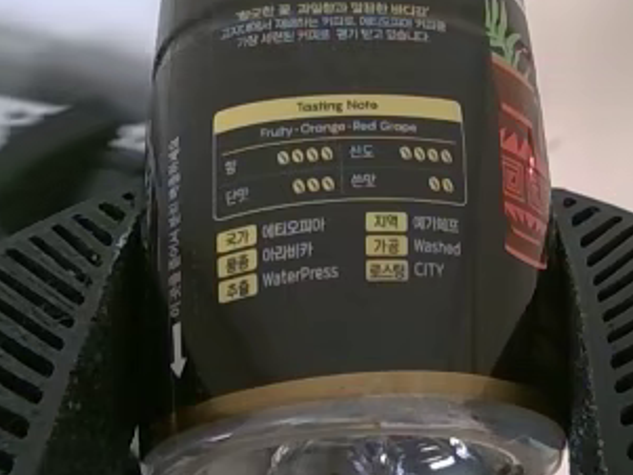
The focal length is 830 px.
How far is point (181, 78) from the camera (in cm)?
10.9
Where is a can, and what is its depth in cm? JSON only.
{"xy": [352, 173], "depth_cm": 9.8}
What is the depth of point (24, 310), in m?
0.093
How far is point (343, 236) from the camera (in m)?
0.095
